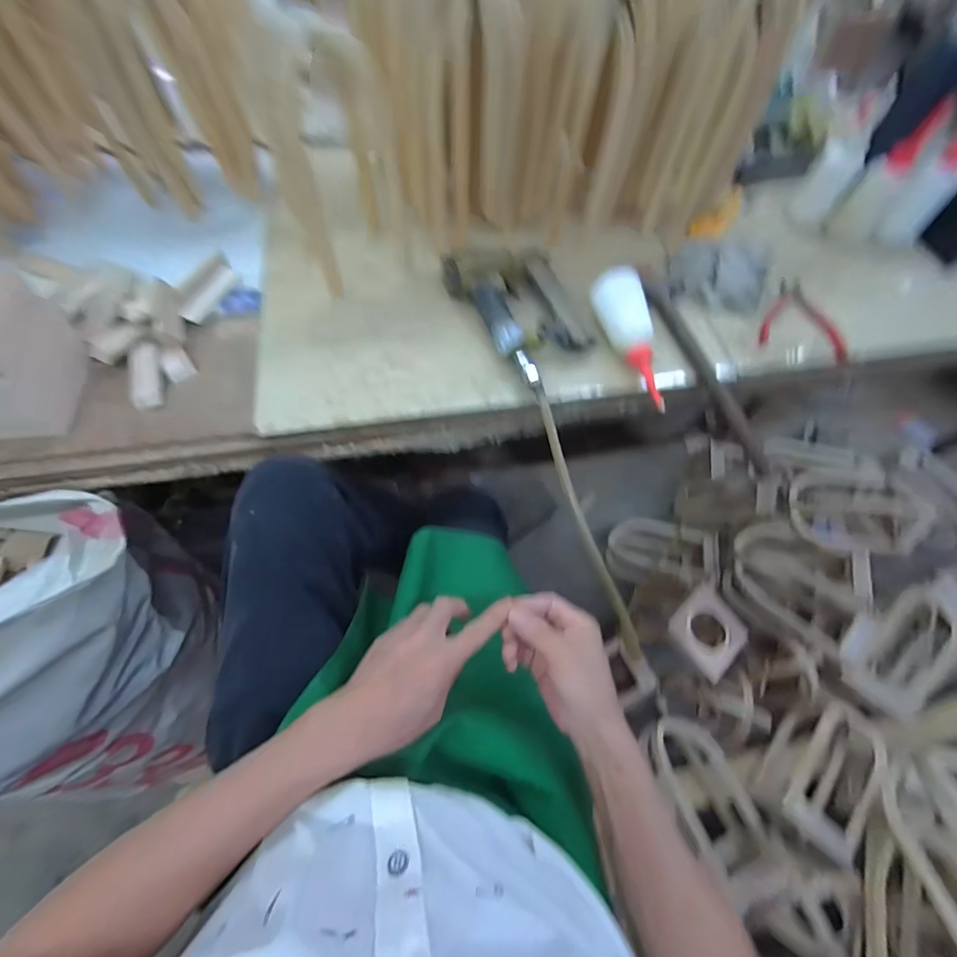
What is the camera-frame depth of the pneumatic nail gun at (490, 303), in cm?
54.7
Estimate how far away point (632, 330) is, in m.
0.52
